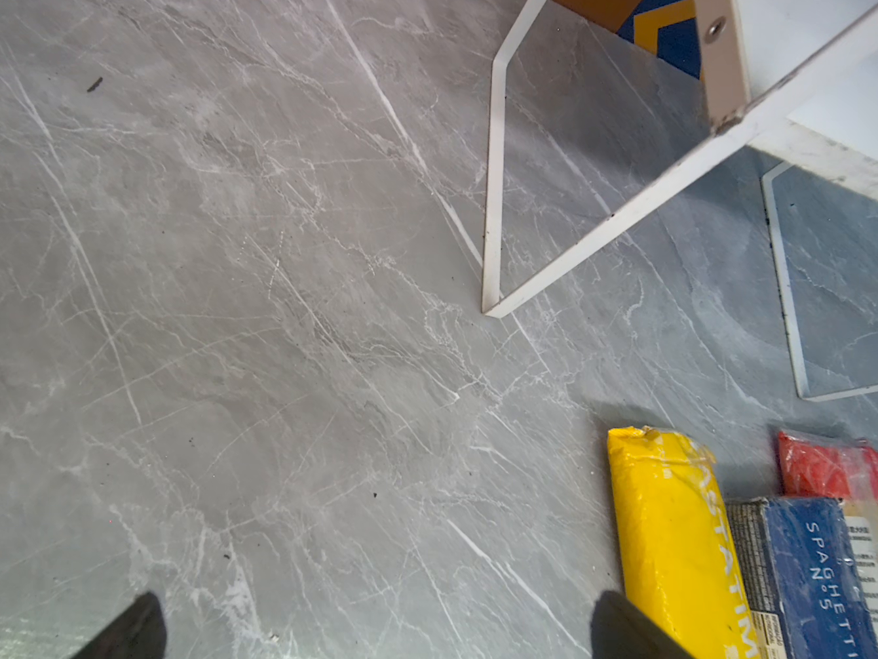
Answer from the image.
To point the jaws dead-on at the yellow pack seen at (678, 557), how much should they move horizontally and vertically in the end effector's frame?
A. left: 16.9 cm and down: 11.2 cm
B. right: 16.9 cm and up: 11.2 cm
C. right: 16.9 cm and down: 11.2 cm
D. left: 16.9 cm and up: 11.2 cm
C
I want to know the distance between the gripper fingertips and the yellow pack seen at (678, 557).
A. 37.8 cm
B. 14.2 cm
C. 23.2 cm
C
